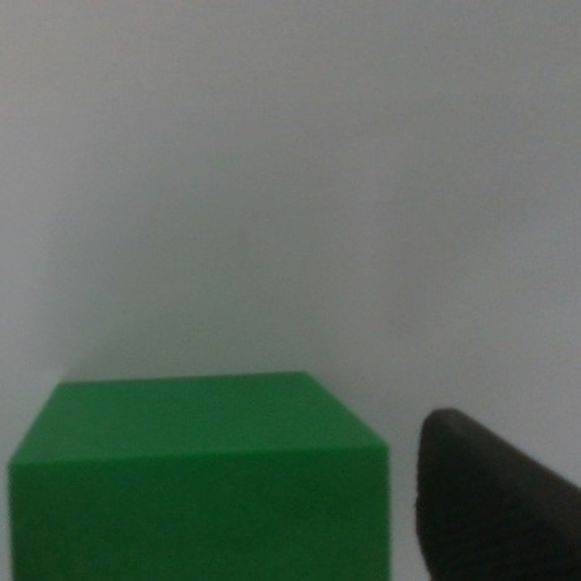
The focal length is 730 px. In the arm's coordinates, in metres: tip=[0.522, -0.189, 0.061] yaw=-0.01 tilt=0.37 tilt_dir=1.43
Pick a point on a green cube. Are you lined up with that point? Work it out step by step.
Green cube: pixel (191, 478)
Spot straight below the gripper: (213, 469)
Error right in the picture ~ -0.004 m
Error up in the picture ~ 0.003 m
Picture right, in the arm's axes = (cos(yaw), sin(yaw)) = (cos(-0.01), sin(-0.01)) = (1.000, -0.010)
Picture up, in the arm's axes = (-sin(yaw), cos(yaw)) = (0.010, 1.000)
Move = error right * picture right + error up * picture up = -0.004 * (1.000, -0.010) + 0.003 * (0.010, 1.000) = (-0.004, 0.003) m
Target = tip + move = (0.522, -0.189) + (-0.004, 0.003) = (0.518, -0.186) m
Distance to move = sqrt((-0.004)**2 + 0.003**2) = 0.005 m
Lined up (within 0.02 m)? 0.005 < 0.02, so yes
